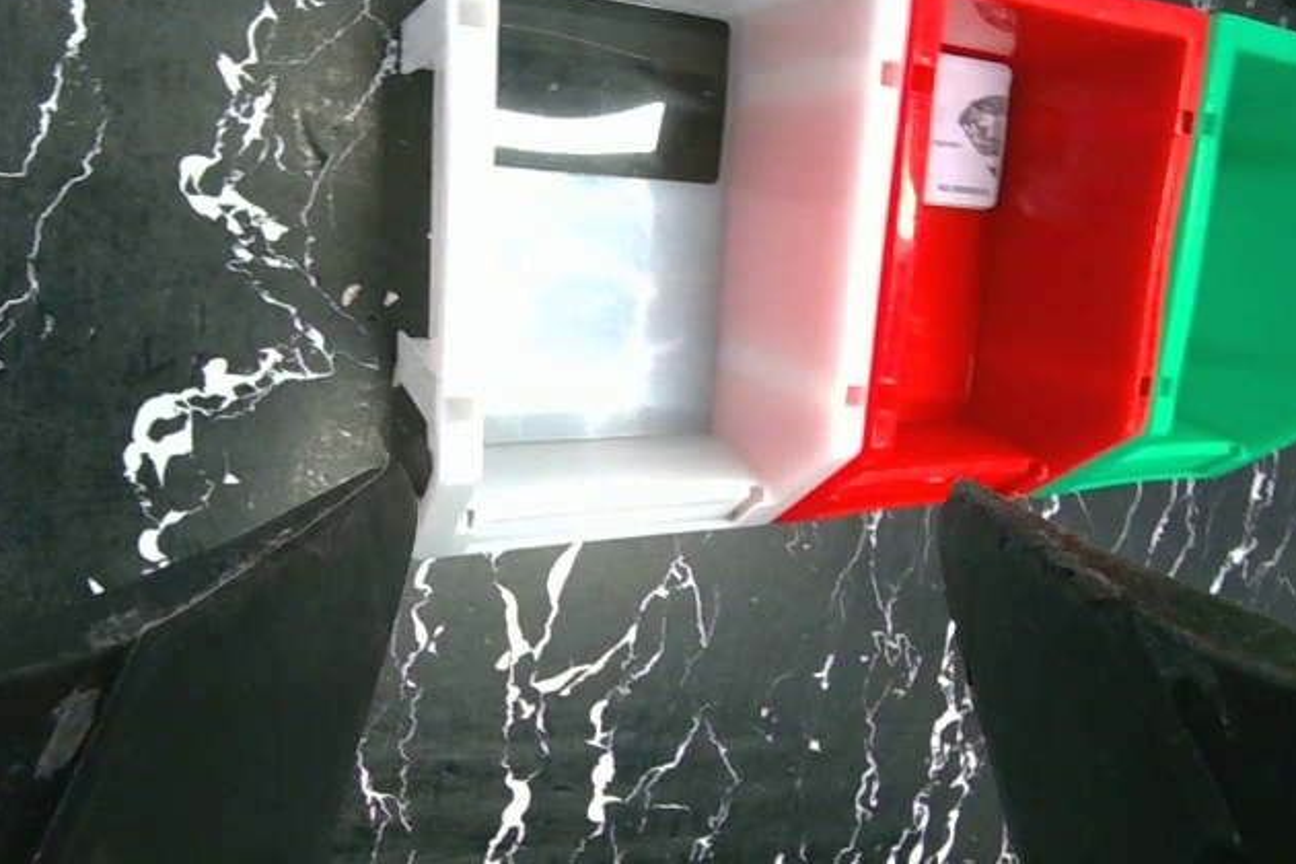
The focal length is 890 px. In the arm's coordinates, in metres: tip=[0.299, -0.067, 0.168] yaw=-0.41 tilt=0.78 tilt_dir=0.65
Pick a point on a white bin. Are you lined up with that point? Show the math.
White bin: pixel (636, 371)
Spot straight below the gripper: (465, 343)
Gap right in the image ≈ 0.058 m
Gap up in the image ≈ -0.013 m
Image right, in the arm's axes = (cos(yaw), sin(yaw)) = (cos(-0.41), sin(-0.41)) = (0.917, -0.399)
Image up, in the arm's axes = (-sin(yaw), cos(yaw)) = (0.399, 0.917)
Move = gap right × image right + gap up × image up = 0.058 × (0.917, -0.399) + (-0.013) × (0.399, 0.917) = (0.048, -0.035) m
New position = tip + move = (0.299, -0.067) + (0.048, -0.035) = (0.347, -0.102) m
Distance to move = √(0.048² + (-0.035)²) = 0.059 m
Lined up (within 0.02 m)? 0.059 ≥ 0.02, so no
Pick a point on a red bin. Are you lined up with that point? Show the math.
Red bin: pixel (1023, 282)
Spot straight below the gripper: (465, 343)
Gap right in the image ≈ 0.209 m
Gap up in the image ≈ 0.012 m
Image right, in the arm's axes = (cos(yaw), sin(yaw)) = (cos(-0.41), sin(-0.41)) = (0.917, -0.399)
Image up, in the arm's axes = (-sin(yaw), cos(yaw)) = (0.399, 0.917)
Move = gap right × image right + gap up × image up = 0.209 × (0.917, -0.399) + 0.012 × (0.399, 0.917) = (0.196, -0.072) m
New position = tip + move = (0.299, -0.067) + (0.196, -0.072) = (0.495, -0.139) m
Distance to move = √(0.196² + (-0.072)²) = 0.209 m
Lined up (within 0.02 m)? 0.209 ≥ 0.02, so no
